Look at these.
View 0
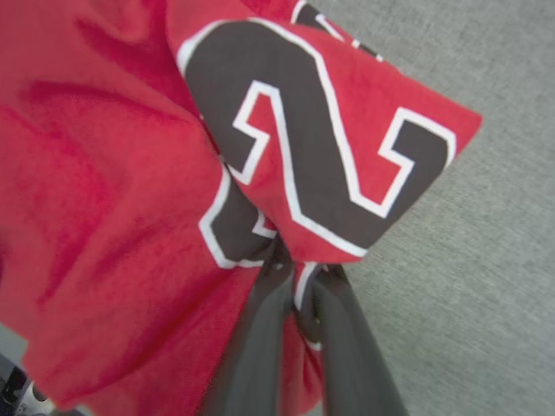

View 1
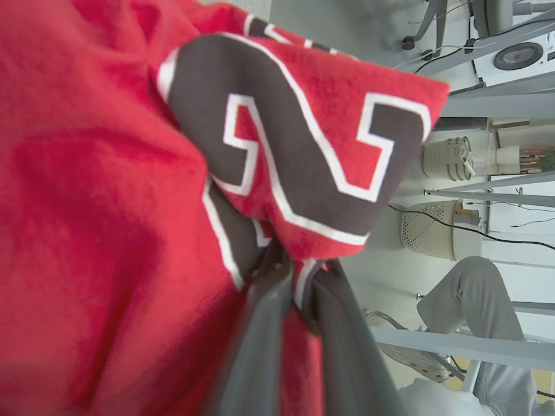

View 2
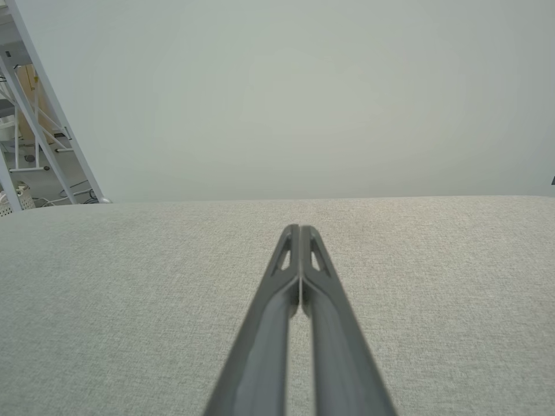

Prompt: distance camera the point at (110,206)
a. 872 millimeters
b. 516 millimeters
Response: b. 516 millimeters

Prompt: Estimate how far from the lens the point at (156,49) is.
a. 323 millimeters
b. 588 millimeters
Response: b. 588 millimeters

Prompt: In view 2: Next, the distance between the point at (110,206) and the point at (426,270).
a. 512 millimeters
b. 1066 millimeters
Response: a. 512 millimeters

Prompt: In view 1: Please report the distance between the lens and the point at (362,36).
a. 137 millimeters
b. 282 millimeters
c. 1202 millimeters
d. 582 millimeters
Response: c. 1202 millimeters

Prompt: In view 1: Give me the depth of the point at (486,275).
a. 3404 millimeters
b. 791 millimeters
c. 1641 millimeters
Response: b. 791 millimeters

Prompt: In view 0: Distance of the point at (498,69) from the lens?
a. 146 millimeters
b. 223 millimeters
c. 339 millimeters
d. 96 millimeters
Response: d. 96 millimeters

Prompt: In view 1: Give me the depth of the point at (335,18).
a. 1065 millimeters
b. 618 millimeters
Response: a. 1065 millimeters

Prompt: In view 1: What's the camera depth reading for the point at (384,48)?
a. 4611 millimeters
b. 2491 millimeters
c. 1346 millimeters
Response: c. 1346 millimeters

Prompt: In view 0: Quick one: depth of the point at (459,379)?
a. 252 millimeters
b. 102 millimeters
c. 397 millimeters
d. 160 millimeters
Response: b. 102 millimeters

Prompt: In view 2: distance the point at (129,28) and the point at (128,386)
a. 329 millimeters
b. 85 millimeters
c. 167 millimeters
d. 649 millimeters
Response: d. 649 millimeters

